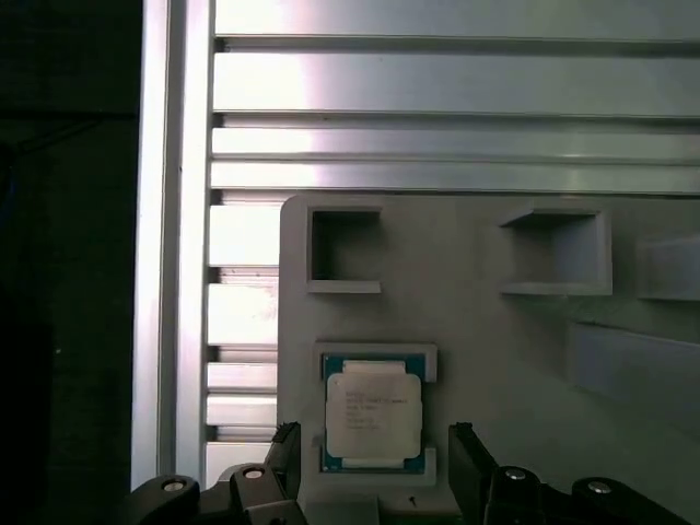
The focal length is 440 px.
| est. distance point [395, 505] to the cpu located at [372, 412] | 54 mm |
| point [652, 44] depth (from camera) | 222 mm |
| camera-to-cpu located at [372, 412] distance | 195 mm |
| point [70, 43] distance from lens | 1066 mm |
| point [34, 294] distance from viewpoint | 1048 mm |
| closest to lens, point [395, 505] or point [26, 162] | point [395, 505] |
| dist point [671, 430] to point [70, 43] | 1365 mm |
